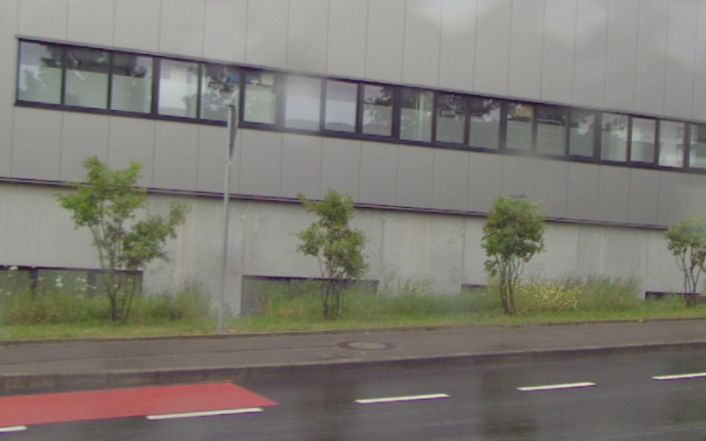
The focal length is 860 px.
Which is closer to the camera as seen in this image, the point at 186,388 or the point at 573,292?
the point at 186,388

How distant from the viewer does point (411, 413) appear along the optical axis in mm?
21465

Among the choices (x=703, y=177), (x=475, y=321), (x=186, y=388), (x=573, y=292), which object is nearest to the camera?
(x=186, y=388)

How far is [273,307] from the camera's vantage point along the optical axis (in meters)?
15.8

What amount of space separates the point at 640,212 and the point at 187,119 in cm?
1283

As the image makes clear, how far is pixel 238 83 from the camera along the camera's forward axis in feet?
66.8

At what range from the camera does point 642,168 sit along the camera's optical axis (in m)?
24.3

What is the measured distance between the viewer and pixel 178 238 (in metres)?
19.5

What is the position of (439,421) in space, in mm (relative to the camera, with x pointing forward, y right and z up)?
(21662, 2165, -4873)

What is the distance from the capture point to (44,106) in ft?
60.1

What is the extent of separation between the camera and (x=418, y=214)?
2190 centimetres

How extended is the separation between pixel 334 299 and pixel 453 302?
2624 millimetres

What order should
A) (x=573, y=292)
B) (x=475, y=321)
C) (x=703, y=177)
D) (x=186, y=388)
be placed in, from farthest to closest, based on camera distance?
(x=703, y=177) > (x=573, y=292) > (x=475, y=321) > (x=186, y=388)

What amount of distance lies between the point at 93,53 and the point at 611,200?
1405cm

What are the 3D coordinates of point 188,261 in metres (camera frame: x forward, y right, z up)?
(19.64, -3.80, -0.90)

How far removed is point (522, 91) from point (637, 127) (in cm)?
821

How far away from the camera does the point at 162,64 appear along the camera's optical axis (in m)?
19.7

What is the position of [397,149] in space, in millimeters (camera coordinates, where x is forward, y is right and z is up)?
(21459, 1101, 1672)

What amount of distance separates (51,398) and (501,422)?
10.5 metres

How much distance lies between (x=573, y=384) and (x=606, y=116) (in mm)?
16501

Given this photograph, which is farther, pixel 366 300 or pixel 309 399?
pixel 366 300

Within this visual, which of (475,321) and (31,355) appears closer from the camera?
(31,355)

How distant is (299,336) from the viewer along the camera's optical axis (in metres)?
10.9
